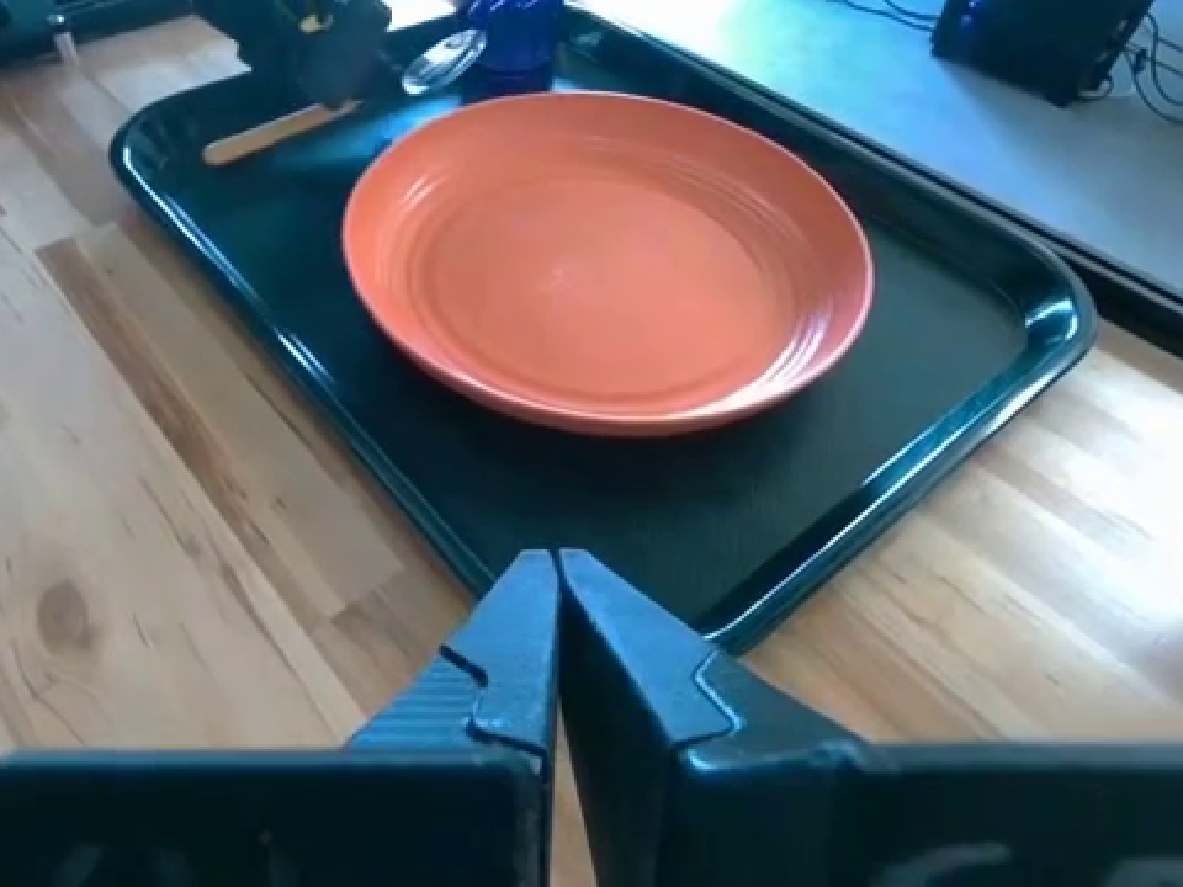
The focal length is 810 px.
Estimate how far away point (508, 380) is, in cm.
35.8
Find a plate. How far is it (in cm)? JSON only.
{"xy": [609, 257], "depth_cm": 41.7}
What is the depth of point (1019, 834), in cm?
3.5
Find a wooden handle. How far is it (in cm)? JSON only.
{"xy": [220, 151], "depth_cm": 48.2}
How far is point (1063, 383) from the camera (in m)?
0.380
